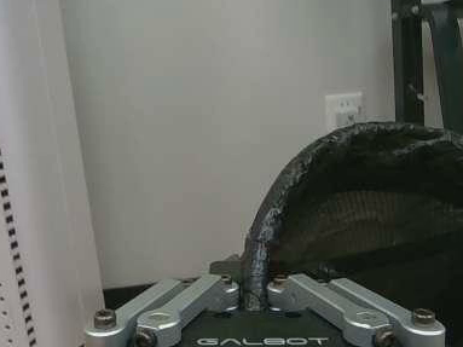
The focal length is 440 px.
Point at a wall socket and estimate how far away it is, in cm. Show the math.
Location: (346, 111)
Opposite edges: (325, 113), (363, 109)
Size in the image = sqrt((363 - 325)**2 + (113 - 109)**2) = 38 px
Real size ~ 7.2 cm
Distance = focal length * real size / size in the image = 440 * 7.2 / 38 = 83.4 cm
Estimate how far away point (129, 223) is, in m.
0.851
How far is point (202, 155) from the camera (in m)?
0.840
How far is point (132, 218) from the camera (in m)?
0.850
